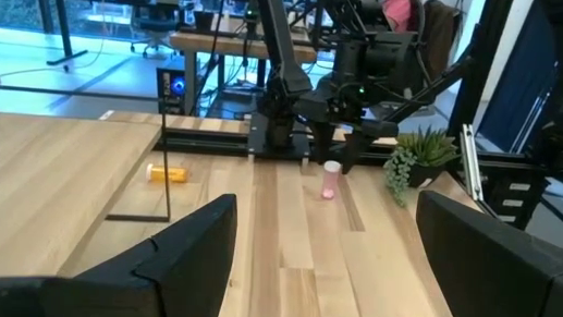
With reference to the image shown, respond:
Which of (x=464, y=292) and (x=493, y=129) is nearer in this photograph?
(x=464, y=292)

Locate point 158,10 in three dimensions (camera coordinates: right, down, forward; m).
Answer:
(-1.330, -1.604, 3.799)

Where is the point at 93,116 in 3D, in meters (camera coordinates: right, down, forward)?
(-1.474, -0.334, 2.793)

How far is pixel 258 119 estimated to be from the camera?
82.5 centimetres

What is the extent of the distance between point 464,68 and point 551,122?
27.0 cm

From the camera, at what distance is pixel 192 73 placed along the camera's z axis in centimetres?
192.9

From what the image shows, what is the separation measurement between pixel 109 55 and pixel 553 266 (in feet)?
15.76

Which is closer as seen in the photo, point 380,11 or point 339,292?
point 339,292

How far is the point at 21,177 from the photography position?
31.6cm

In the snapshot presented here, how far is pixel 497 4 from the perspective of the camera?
59.2 centimetres

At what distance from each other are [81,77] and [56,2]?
98.7 centimetres

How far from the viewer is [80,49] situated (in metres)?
3.99

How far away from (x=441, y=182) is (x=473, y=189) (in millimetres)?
60

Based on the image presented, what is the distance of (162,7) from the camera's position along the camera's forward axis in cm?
371.8

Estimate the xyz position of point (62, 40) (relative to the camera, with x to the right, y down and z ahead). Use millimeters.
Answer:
(-2403, -1293, 3889)

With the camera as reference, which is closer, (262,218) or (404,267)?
(404,267)

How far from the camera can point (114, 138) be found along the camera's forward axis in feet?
1.31

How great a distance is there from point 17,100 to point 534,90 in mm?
4192

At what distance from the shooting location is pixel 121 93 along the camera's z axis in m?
3.23

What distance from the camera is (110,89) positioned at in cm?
328.4

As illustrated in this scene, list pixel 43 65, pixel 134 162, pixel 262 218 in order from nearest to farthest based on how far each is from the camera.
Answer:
pixel 134 162, pixel 262 218, pixel 43 65

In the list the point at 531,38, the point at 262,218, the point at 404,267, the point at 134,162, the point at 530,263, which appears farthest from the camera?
the point at 531,38

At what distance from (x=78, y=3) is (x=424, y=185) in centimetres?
427.0
